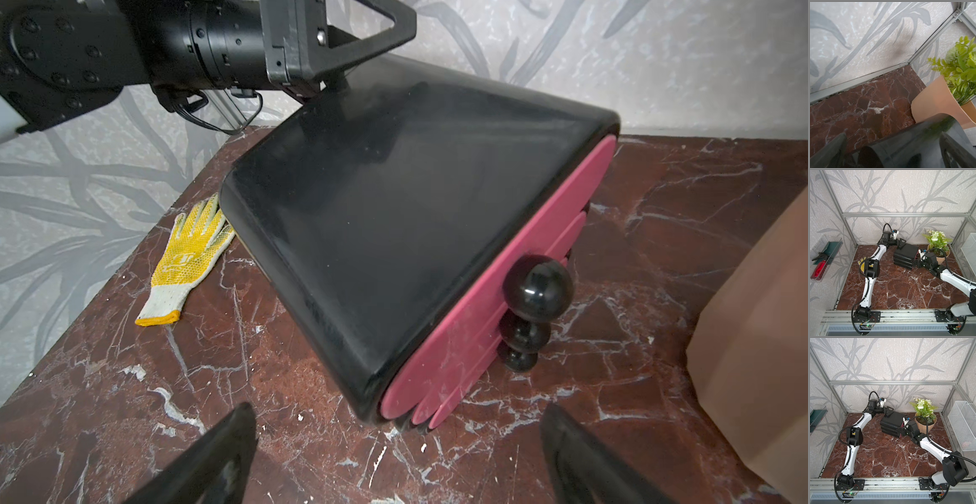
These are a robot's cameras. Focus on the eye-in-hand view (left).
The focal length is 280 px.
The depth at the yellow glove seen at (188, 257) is 18.3 inches.
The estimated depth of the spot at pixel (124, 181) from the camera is 21.8 inches.
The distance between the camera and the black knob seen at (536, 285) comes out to 5.3 inches.
